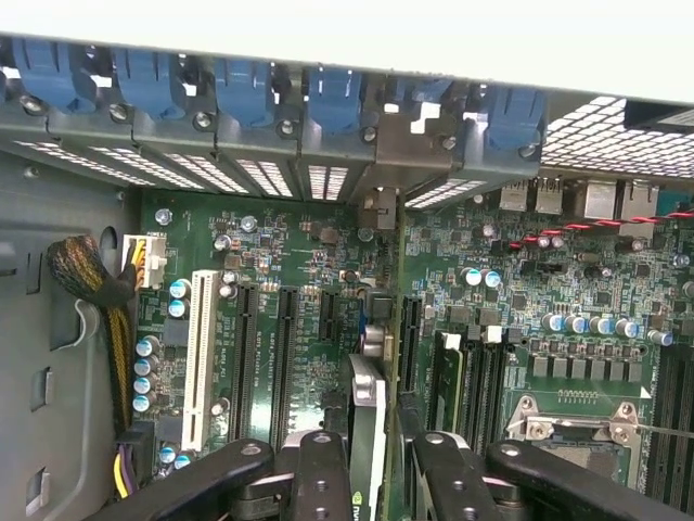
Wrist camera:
Measured from the camera, the farther of the CPU socket @ (575, 430) and the gpu @ (368, 402) is the CPU socket.
The depth of point (231, 293) is 8.1 inches.
The range from the camera to point (490, 77) is 2.6 inches.
Point (156, 357) has a depth from the camera of 8.3 inches.
The depth of point (598, 329) is 8.6 inches.
